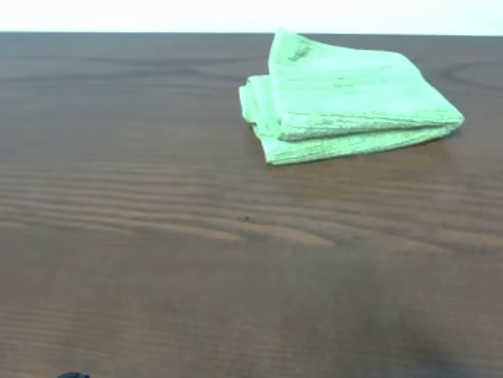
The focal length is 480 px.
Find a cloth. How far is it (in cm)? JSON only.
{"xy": [341, 100], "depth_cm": 37.7}
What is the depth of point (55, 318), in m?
0.277
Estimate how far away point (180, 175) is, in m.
0.372
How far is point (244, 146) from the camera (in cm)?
39.8
